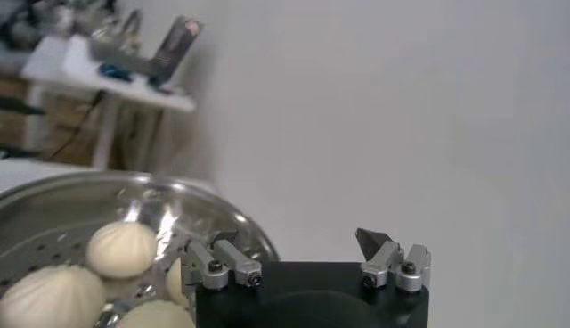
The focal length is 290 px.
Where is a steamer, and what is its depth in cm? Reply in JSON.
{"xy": [223, 223], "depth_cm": 43.7}
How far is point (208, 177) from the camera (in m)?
1.02
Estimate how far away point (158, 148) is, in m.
1.55
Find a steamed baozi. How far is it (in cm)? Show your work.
Pixel: (122, 248)
Edge pixels: (119, 279), (123, 221)
Apparent size = √((123 − 119)² + (279 − 221)²) = 58 px
True size ≈ 6.6 cm
Distance = focal length × true size ÷ apparent size = 290 × 6.6 ÷ 58 = 33.0 cm
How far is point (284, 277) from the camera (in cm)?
15.0
